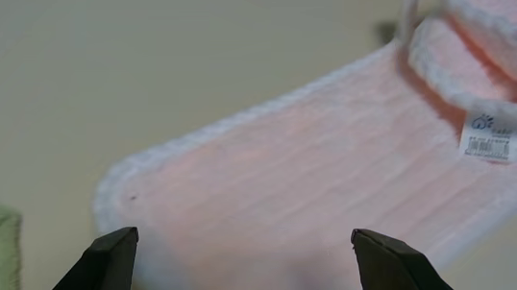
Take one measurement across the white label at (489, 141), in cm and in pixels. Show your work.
True size: about 2.3 cm
Endpoints: (486, 159), (495, 117)
Size in pixels = sqrt((495 - 486)^2 + (159 - 117)^2) = 43 px
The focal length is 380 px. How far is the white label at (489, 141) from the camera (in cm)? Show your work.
Depth = focal length * true size / size in pixels = 380 * 2.3 / 43 = 20.3 cm
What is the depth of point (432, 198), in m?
0.207
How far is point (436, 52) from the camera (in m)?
0.206
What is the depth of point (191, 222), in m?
0.206
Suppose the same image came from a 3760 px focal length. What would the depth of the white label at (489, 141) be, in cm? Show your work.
Depth = focal length * true size / size in pixels = 3760 * 2.3 / 43 = 201.1 cm
